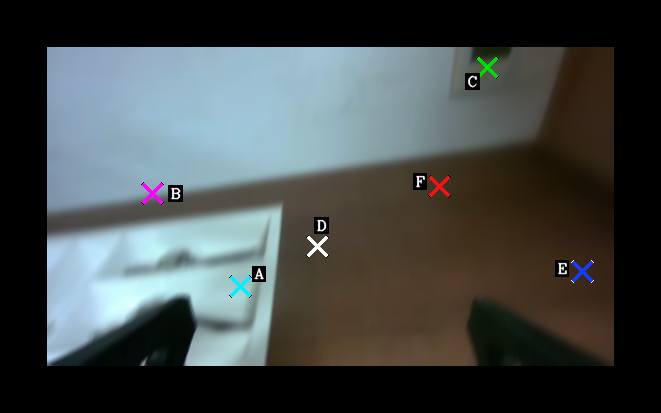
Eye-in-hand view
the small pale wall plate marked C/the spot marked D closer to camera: spot marked D
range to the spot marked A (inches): 15.7
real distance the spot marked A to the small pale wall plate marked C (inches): 24.2
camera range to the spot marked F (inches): 22.4
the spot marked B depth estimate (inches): 25.9
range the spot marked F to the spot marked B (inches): 24.9
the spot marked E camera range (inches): 14.9
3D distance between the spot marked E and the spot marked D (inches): 14.4
